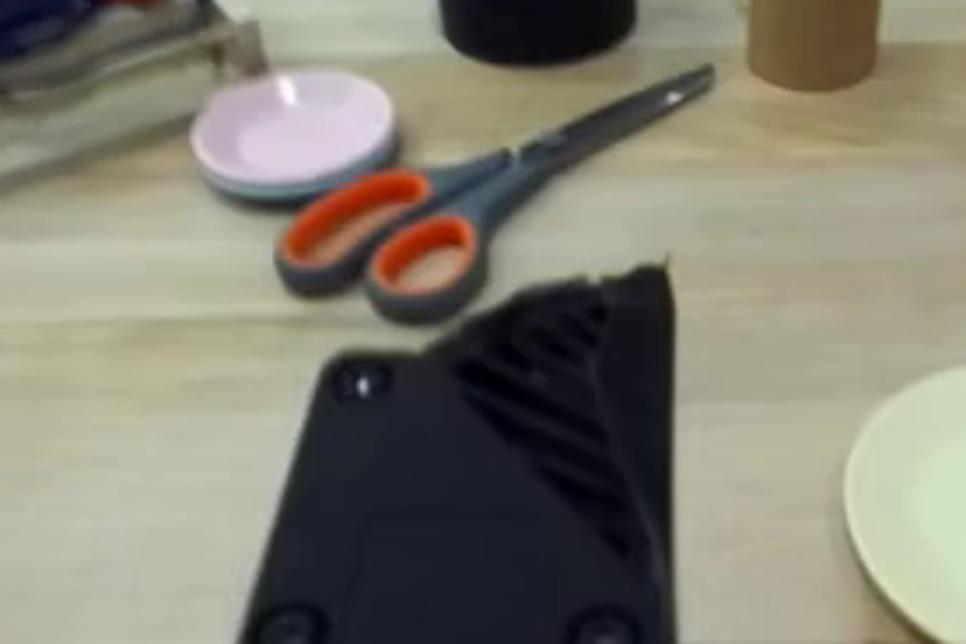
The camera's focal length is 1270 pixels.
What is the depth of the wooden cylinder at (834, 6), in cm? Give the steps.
True size ≈ 5.6 cm
Edges: (751, 4), (881, 8)
Size in the image = √((881 − 751)² + (8 − 4)²) = 130 px
Distance from the camera = focal length × true size ÷ size in the image = 1270 × 5.6 ÷ 130 = 54.7 cm
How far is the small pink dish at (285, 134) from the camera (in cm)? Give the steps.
True size ≈ 8.0 cm
Edges: (194, 131), (393, 131)
Size in the image = 393 − 194 = 199 px
Distance from the camera = focal length × true size ÷ size in the image = 1270 × 8.0 ÷ 199 = 51.1 cm
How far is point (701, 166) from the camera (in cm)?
51.6
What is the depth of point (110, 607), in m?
0.350
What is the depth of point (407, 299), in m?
0.436
